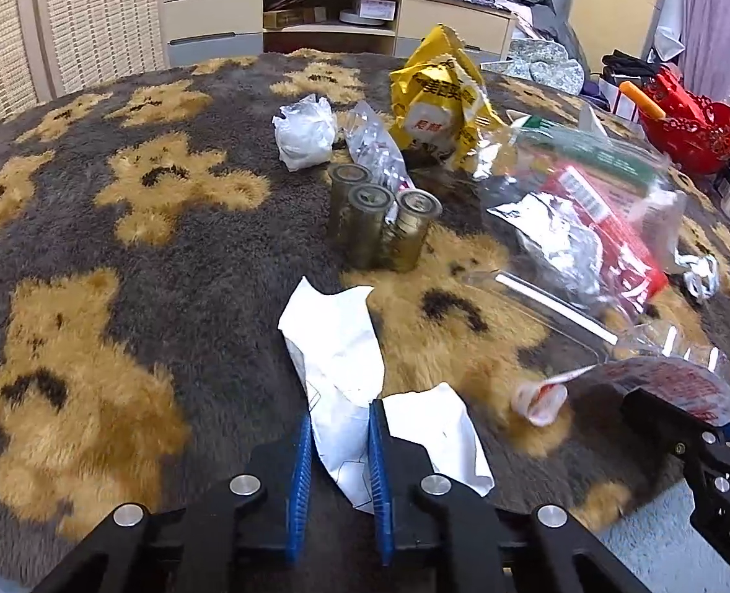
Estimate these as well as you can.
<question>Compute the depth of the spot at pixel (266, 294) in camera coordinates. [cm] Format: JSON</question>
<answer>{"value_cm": 16.1}</answer>
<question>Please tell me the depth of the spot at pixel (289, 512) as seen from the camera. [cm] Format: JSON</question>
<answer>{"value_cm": 6.9}</answer>
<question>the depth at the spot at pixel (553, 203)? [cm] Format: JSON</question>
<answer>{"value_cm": 18.5}</answer>
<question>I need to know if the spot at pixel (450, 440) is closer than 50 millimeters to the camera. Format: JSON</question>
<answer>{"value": false}</answer>
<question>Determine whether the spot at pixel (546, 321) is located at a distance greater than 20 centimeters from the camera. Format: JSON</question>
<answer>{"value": false}</answer>
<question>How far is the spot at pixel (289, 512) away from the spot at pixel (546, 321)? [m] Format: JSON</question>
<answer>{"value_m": 0.150}</answer>
